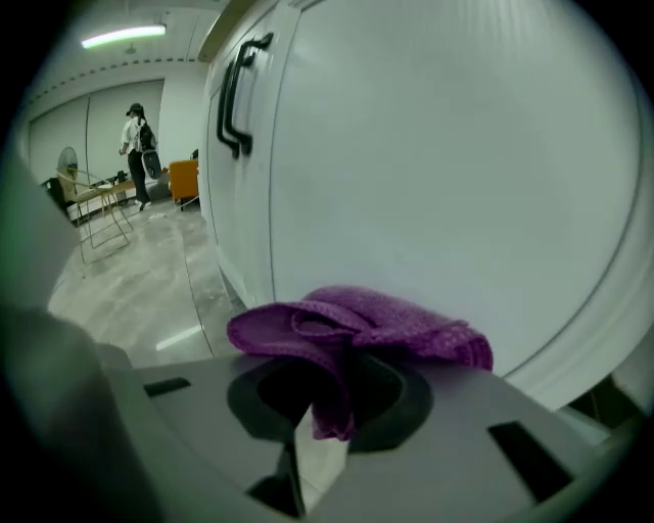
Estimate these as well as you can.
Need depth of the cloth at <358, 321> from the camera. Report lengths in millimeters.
Depth: 92 mm.

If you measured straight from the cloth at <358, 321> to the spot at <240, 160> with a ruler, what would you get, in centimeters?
Close to 18.3 cm.

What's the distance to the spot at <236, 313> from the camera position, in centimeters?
47.9 cm from the camera.

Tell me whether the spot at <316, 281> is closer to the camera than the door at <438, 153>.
No

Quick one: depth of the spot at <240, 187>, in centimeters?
Approximately 14.8 cm.

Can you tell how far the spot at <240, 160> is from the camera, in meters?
0.130 m from the camera.

